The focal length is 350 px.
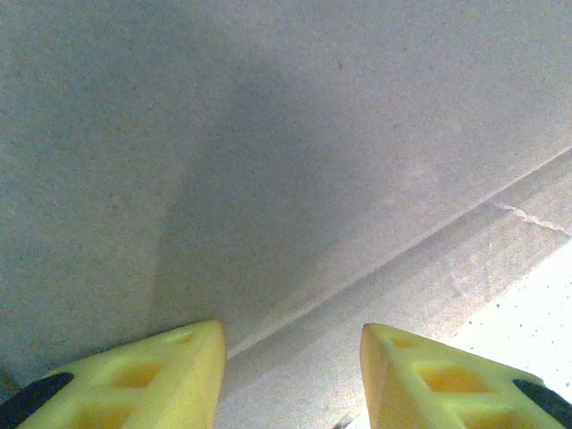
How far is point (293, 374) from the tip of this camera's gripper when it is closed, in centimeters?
2.1

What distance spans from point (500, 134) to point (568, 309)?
4.36 inches

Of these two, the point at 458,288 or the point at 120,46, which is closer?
the point at 120,46

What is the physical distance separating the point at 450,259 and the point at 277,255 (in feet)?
0.235

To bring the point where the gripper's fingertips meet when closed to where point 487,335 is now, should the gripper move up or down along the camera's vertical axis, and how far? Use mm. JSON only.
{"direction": "down", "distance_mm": 18}

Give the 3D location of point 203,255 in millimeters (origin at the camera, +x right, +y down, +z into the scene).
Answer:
(-21, 10, 89)

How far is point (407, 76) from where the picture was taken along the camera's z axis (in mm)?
107

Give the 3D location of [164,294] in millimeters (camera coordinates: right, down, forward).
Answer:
(-30, 20, 86)

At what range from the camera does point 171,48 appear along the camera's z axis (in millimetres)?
78

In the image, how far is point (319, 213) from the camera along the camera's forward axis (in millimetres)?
102

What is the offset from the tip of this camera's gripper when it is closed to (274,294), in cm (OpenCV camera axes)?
(-0.4, -1.1, 0.7)

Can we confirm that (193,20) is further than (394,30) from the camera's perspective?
No

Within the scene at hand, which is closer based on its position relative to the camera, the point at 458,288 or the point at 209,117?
the point at 209,117

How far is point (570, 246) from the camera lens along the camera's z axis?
6.56 inches

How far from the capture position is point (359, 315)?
115 millimetres

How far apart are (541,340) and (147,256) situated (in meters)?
0.188

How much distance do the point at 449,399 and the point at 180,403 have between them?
47 millimetres

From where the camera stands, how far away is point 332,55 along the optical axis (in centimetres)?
9.5

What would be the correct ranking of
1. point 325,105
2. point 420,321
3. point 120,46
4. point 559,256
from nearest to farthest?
point 120,46 < point 325,105 < point 420,321 < point 559,256

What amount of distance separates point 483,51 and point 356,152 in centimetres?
6.3

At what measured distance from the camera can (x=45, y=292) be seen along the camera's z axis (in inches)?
2.95

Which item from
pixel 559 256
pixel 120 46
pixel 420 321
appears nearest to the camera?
pixel 120 46

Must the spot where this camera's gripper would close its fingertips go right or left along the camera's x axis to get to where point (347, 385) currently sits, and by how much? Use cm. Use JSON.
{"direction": "right", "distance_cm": 2.0}

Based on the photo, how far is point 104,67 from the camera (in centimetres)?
7.3

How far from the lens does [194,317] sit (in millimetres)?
91

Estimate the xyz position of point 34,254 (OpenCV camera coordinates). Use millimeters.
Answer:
(-53, 9, 73)
